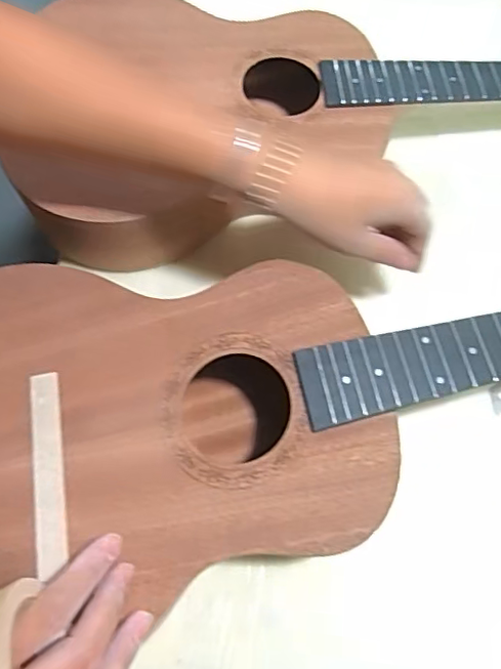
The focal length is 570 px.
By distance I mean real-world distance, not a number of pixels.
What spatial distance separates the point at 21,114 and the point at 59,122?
0.02 metres

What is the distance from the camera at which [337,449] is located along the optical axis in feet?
1.11

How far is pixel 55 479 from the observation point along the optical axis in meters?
0.33

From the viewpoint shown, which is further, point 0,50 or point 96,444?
point 96,444

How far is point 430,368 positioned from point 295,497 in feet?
0.36

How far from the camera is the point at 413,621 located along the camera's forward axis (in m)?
0.39

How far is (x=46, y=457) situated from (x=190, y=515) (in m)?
0.09

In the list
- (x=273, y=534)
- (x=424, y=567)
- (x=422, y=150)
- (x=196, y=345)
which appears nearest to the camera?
(x=273, y=534)

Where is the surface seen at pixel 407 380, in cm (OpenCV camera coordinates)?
(9.5, 2.6, 34.6)

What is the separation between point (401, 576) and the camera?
0.39 m

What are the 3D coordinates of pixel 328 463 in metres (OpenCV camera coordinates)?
(0.045, 0.071, 0.336)

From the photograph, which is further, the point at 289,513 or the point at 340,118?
the point at 340,118

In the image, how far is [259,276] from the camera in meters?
0.37

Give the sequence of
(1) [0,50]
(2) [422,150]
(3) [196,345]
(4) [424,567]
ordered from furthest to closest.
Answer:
(2) [422,150]
(4) [424,567]
(3) [196,345]
(1) [0,50]

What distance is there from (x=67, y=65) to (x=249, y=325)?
0.586 ft

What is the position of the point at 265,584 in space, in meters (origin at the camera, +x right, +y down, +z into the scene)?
(0.012, 0.153, 0.385)

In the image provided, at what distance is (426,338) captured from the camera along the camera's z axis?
354 mm

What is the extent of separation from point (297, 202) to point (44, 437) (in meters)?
0.19

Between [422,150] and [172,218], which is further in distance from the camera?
[422,150]

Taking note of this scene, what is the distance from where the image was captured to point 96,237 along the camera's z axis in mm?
406

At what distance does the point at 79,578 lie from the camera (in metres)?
0.28

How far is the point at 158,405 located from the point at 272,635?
160 millimetres

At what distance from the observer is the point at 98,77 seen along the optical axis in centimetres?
29.0
